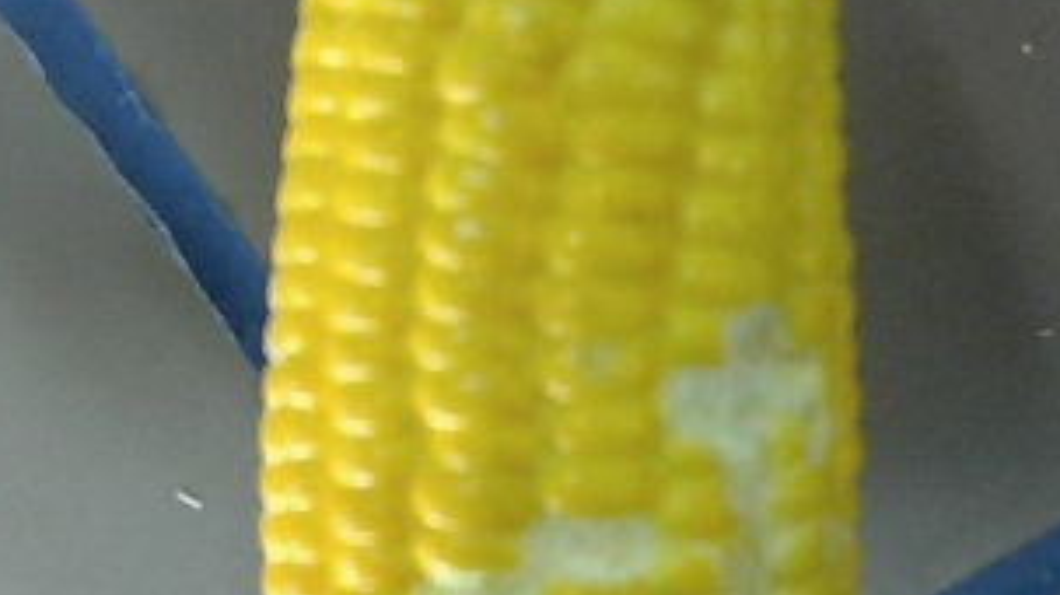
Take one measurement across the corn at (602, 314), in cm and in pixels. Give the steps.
Real size ≈ 4.4 cm
Opposite edges: (274, 314), (848, 314)
Size in the image = 848 - 274 = 574 px
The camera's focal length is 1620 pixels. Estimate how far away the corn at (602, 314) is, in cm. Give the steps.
Depth = focal length * real size / size in the image = 1620 * 4.4 / 574 = 12.4 cm
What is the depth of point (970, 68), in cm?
20.6
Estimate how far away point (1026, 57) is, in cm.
20.5
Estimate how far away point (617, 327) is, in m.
0.113
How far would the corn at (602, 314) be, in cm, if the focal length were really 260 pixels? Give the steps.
Depth = focal length * real size / size in the image = 260 * 4.4 / 574 = 2.0 cm
